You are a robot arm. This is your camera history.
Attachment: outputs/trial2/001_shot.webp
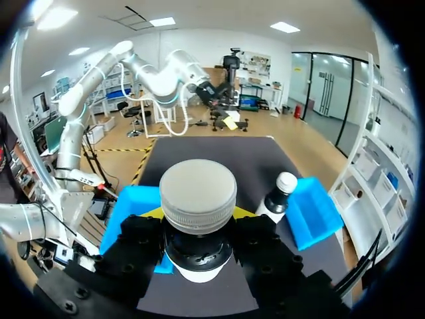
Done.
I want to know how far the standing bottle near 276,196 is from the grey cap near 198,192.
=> roughly 0.24 m
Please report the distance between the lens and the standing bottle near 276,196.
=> Roughly 0.25 m.
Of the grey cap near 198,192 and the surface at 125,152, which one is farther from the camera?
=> The surface at 125,152, I'd say.
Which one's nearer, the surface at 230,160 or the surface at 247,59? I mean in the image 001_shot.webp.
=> It's the surface at 230,160.
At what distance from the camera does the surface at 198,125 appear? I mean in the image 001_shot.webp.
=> Approximately 2.86 m.
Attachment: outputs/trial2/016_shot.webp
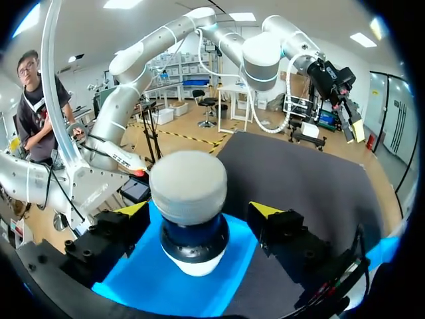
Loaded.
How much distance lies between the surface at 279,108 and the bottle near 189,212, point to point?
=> About 4.16 m apart.
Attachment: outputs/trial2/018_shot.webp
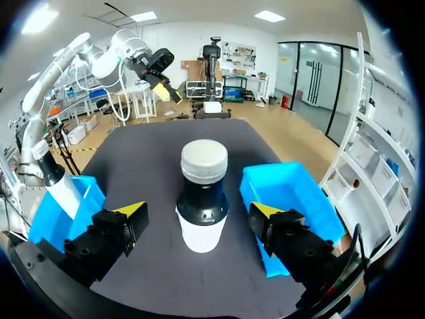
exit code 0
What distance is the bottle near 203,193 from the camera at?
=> Depth: 0.12 m.
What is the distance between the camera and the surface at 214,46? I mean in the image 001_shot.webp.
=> Maybe 3.30 m.
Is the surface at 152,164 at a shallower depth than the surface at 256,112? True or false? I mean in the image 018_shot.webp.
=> true
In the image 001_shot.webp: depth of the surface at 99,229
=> Depth: 0.46 m.
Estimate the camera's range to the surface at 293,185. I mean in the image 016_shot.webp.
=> Somewhere near 0.31 m.
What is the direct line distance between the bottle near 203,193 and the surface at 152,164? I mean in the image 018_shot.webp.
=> I get 0.31 m.
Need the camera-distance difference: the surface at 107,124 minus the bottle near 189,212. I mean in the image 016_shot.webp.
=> 0.30 m farther.
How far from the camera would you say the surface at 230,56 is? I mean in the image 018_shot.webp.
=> Around 3.54 m.
